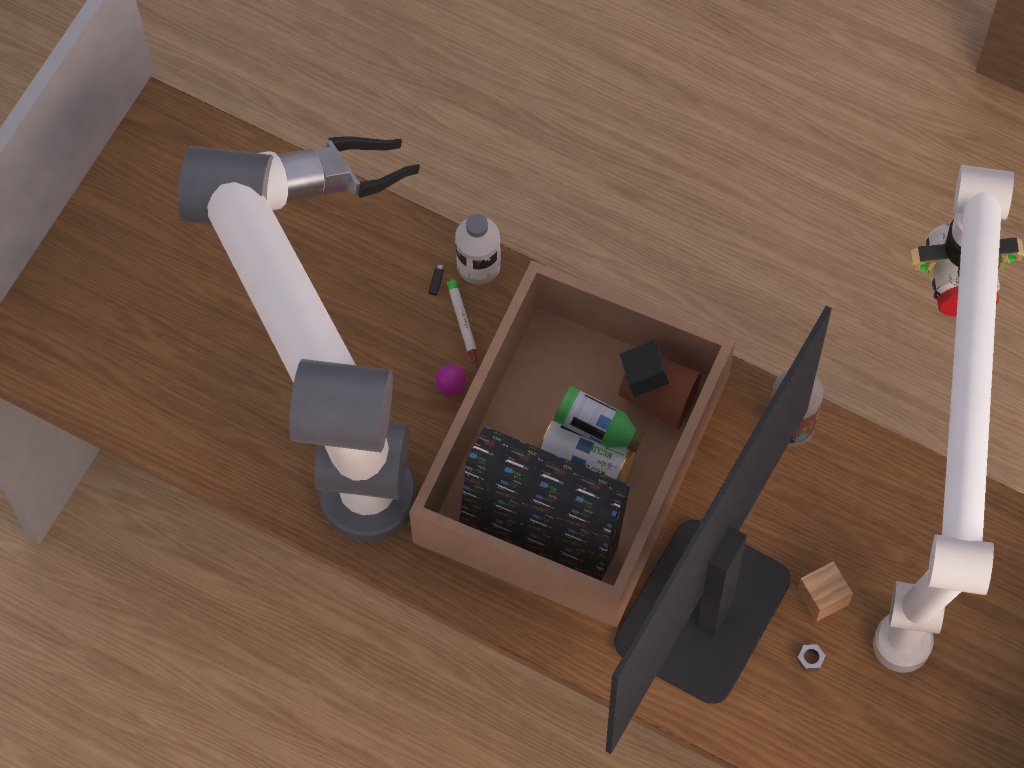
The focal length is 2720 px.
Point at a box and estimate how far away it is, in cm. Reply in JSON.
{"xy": [644, 368], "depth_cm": 365.0}
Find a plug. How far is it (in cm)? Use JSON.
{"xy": [436, 280], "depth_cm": 383.1}
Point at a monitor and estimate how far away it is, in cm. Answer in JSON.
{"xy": [708, 577], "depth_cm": 342.7}
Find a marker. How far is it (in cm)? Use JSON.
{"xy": [462, 320], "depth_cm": 380.0}
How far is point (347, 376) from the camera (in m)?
3.251
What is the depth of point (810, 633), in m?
3.634
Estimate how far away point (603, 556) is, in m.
3.591
